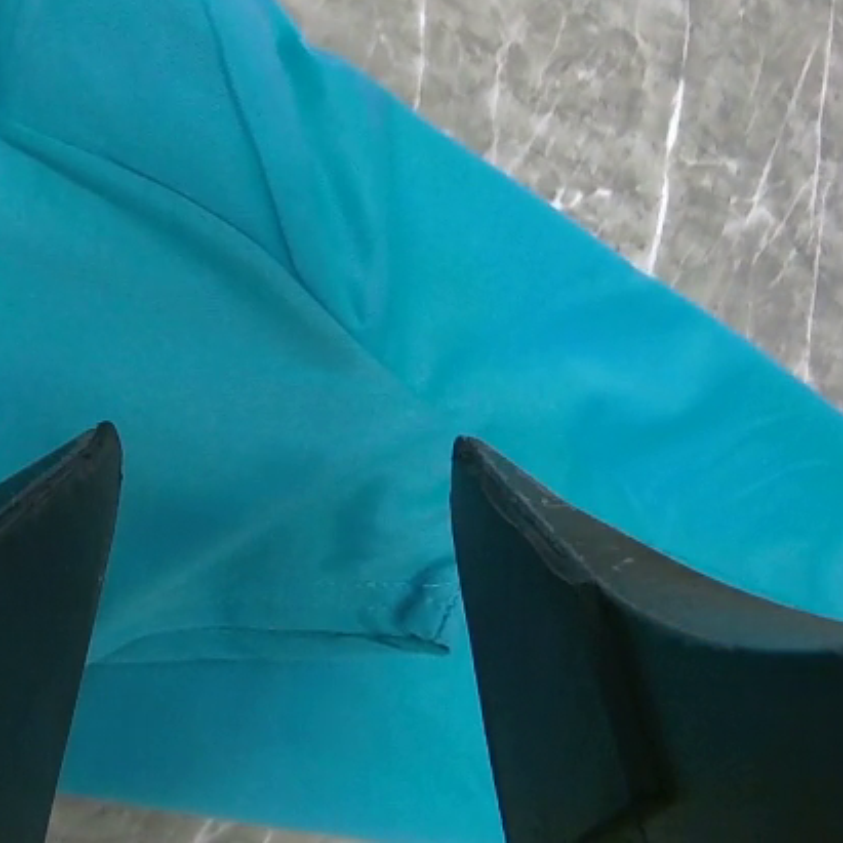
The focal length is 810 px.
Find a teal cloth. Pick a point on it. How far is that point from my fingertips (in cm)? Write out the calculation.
Where the fingertips would meet: pixel (282, 451), depth: about 14.9 cm
Teal cloth: pixel (56, 187), depth: about 19.9 cm
Forward = object depth - fingertip depth = 19.9 - 14.9 = 5.0 cm
Right of the fingertips: about -5.8 cm
Down from the fingertips: about -6.0 cm
Total distance = sqrt(forward^2 + right^2 + down^2) = sqrt(5.0^2 + (-5.8)^2 + (-6.0)^2) = 9.7 cm
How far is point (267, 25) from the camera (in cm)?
21.2
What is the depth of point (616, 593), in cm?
7.6
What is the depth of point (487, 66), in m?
0.276
